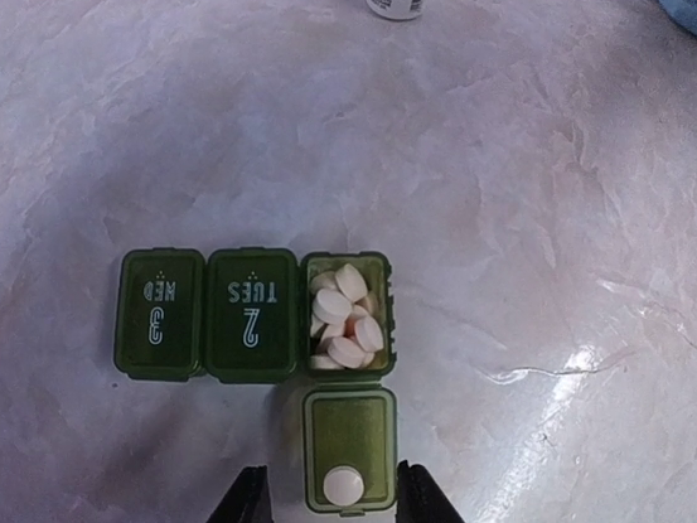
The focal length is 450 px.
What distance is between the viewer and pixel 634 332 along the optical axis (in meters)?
0.163

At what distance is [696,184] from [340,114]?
0.198 m

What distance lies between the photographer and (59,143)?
0.174 m

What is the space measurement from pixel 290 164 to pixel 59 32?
0.575 ft

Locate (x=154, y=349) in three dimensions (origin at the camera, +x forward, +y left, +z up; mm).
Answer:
(124, 58, -27)

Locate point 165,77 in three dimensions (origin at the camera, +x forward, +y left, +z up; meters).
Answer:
(0.188, 0.087, 0.088)

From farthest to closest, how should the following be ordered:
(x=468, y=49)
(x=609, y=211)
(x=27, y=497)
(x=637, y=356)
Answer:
(x=468, y=49) > (x=609, y=211) > (x=637, y=356) > (x=27, y=497)

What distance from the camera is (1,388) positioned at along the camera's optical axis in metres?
0.136

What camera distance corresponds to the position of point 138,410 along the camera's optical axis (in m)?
0.141

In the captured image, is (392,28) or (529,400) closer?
(529,400)

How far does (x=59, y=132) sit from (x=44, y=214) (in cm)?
4.4

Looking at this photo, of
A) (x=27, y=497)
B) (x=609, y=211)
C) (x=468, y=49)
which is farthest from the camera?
(x=468, y=49)

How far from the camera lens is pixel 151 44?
196 mm

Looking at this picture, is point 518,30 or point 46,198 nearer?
point 46,198

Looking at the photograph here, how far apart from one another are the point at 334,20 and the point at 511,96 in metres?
0.097

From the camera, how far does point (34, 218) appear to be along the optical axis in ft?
0.528

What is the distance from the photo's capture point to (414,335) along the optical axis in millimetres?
157

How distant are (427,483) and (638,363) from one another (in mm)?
132

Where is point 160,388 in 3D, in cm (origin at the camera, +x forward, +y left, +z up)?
(14.4, 6.6, -4.5)

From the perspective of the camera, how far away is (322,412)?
0.128 m

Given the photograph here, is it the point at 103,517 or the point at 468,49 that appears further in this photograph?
the point at 468,49

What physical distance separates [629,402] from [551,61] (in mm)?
176

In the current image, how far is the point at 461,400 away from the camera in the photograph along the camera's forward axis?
150 mm
